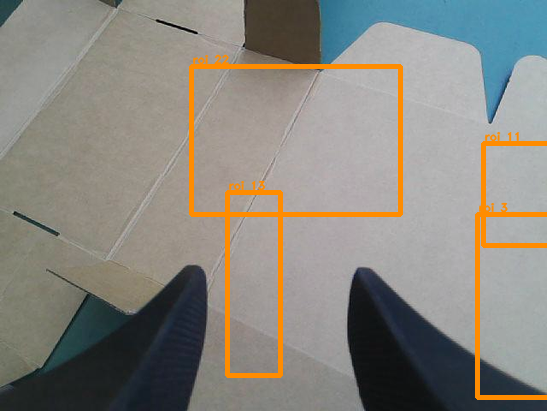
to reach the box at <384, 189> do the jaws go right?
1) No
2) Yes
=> 2
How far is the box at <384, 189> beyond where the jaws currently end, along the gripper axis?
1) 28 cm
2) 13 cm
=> 1
